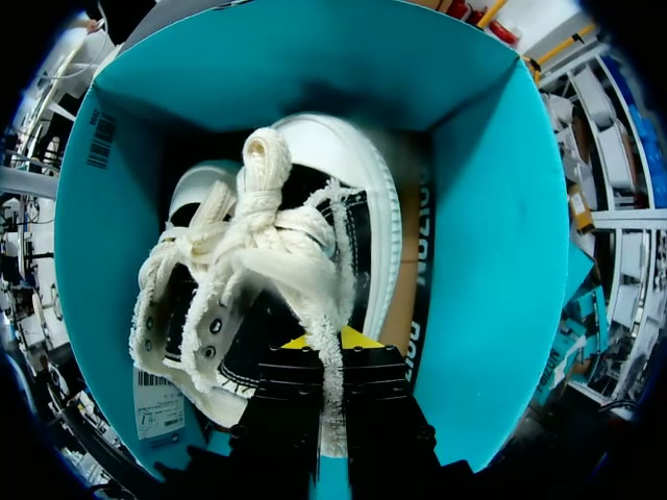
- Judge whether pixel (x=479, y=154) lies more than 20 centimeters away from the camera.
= Nope.
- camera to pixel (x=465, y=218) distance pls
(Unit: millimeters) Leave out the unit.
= 143
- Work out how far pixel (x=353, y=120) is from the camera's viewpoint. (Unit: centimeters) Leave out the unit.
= 17.8
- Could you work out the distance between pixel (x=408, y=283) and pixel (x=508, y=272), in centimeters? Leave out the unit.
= 11.4
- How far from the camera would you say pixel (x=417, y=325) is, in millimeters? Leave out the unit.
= 196
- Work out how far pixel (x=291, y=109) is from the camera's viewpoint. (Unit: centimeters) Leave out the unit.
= 15.7
